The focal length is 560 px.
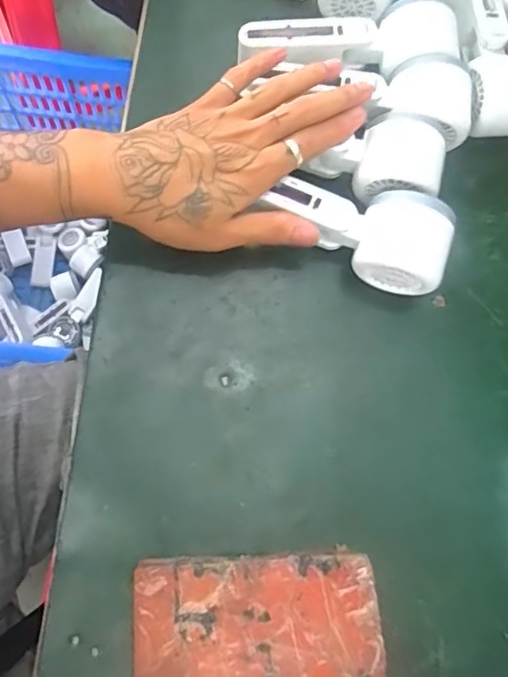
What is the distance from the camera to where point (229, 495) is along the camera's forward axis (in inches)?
14.54

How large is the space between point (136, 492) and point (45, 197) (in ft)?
0.628

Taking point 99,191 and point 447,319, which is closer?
point 99,191

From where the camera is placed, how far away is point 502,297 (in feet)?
1.391

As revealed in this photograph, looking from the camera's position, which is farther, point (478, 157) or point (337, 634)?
point (478, 157)

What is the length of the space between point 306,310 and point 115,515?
0.184 metres

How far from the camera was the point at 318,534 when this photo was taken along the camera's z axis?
36.7 centimetres

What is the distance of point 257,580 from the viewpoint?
1.057ft

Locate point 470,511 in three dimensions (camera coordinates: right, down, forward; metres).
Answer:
(0.134, 0.106, 0.384)

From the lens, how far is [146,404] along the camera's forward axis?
0.376 m

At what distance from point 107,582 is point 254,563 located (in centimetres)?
9.4

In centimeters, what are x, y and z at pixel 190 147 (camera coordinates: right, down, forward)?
(-4.0, -12.0, 34.0)

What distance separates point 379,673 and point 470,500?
120 millimetres

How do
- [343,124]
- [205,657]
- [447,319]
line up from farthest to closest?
1. [447,319]
2. [343,124]
3. [205,657]

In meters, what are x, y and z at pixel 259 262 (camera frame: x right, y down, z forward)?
(0.004, -0.057, 0.413)

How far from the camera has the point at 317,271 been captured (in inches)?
16.25

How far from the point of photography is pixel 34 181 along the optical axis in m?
0.320

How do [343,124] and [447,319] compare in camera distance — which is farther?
[447,319]

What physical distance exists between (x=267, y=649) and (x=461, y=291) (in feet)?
0.864

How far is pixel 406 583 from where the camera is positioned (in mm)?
371

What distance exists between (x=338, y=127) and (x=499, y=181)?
0.503 ft

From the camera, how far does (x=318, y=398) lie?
0.390 m

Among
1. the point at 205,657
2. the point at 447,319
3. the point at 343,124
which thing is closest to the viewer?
the point at 205,657
